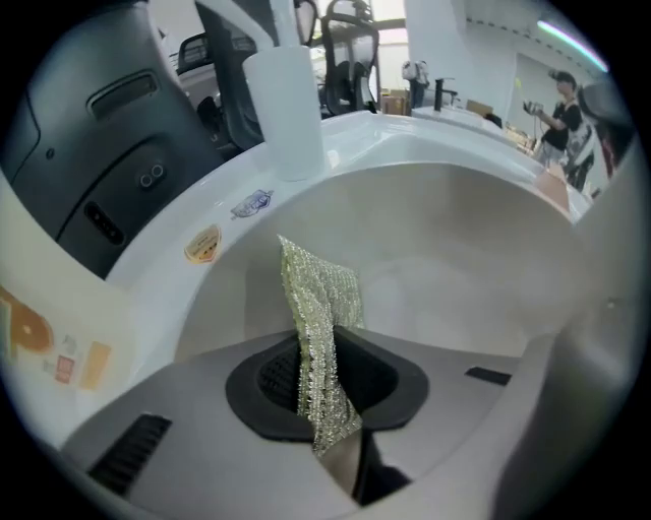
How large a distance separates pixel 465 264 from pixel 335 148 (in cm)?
19.8

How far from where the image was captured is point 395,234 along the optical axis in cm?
15.1

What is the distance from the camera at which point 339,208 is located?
0.447 ft

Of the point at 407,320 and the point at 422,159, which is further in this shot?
the point at 422,159

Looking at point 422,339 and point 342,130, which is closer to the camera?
point 422,339

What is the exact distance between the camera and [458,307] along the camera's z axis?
11.5 cm

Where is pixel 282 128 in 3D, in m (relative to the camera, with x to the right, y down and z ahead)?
(-0.034, -0.106, 0.103)

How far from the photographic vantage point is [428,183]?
0.422 feet

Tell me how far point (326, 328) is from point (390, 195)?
0.435ft

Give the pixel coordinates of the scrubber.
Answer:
(317, 296)

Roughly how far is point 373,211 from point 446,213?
80 mm

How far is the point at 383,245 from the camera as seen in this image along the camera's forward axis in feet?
0.501

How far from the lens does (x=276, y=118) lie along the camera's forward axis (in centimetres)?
9.5

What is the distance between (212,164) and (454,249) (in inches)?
17.88

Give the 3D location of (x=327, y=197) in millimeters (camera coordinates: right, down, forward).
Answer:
(3, -52, 131)

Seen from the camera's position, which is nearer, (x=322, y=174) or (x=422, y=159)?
(x=322, y=174)

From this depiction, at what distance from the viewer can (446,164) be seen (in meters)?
0.116

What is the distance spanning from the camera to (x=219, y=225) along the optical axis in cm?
11.7
